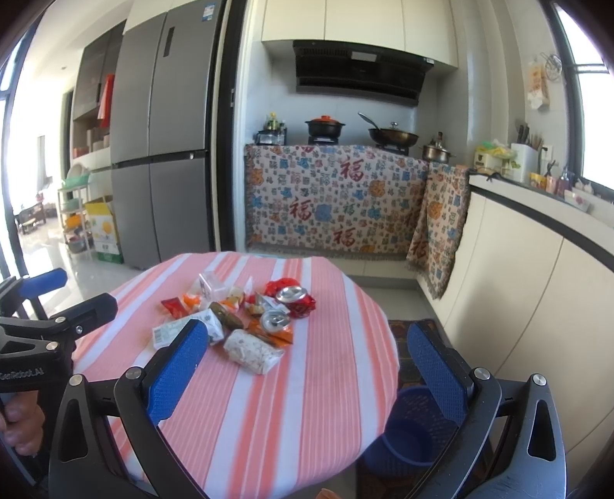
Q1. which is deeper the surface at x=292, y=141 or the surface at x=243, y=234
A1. the surface at x=292, y=141

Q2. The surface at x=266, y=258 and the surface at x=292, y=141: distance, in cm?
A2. approx. 123.2 centimeters

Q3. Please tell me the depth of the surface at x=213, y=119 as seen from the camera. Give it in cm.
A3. approx. 101.1 centimeters

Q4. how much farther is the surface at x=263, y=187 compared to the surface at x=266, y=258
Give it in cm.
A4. approx. 49.7 centimeters

